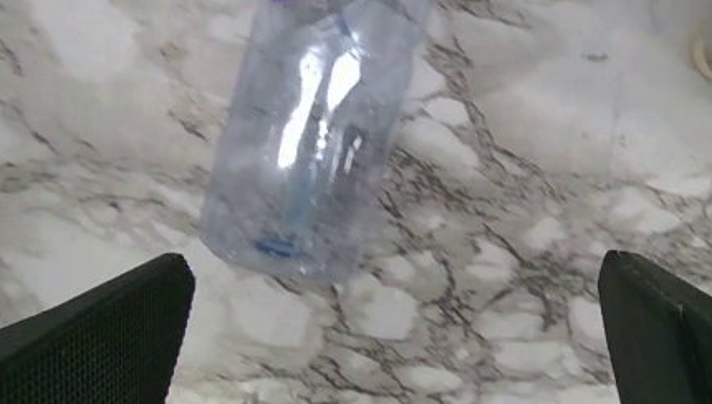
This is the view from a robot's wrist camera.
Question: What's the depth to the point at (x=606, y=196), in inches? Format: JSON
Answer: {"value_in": 10.9}

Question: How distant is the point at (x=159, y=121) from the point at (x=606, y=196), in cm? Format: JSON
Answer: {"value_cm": 17.5}

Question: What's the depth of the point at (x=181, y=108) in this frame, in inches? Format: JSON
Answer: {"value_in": 10.9}

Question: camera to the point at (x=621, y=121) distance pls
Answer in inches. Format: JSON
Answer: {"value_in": 10.9}

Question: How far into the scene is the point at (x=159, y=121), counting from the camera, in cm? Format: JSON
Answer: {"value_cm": 27.6}

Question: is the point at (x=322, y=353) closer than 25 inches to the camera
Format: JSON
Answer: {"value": true}

